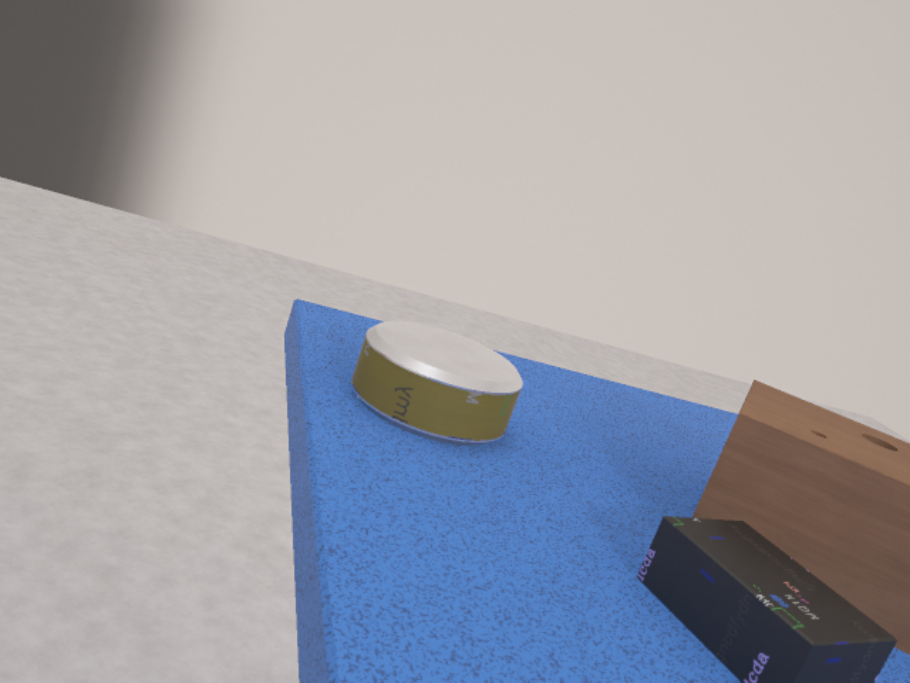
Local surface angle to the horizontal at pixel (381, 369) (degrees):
90
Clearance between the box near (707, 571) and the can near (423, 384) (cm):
10.5
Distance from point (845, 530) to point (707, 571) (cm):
8.9
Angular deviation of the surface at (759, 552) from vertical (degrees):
90
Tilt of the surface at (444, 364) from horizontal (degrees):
2
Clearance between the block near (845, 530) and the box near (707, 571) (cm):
2.1
